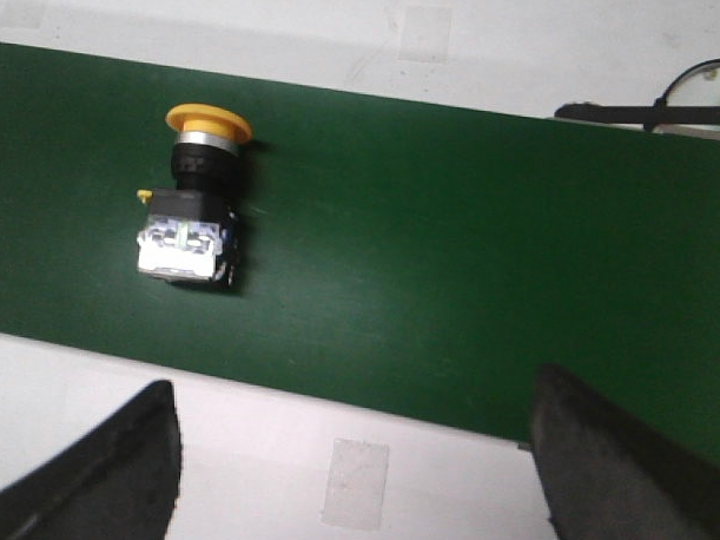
Input: How far off is the button at <195, 196> from whoever took this picture? No need to be exact.
Output: 0.25 m.
Input: Estimate, in the real 3D scene, the distance from the spot at pixel <84, 506> to the button at <195, 196>. No need to be exact.
Output: 0.19 m.
Input: Tell me the distance between the camera and the spot at pixel <672, 432>. No need to be exact.
Output: 0.24 m.
Input: Estimate, in the real 3D scene, the distance from the spot at pixel <672, 432> to the spot at pixel <479, 466>. No need to be exact.
Output: 0.10 m.
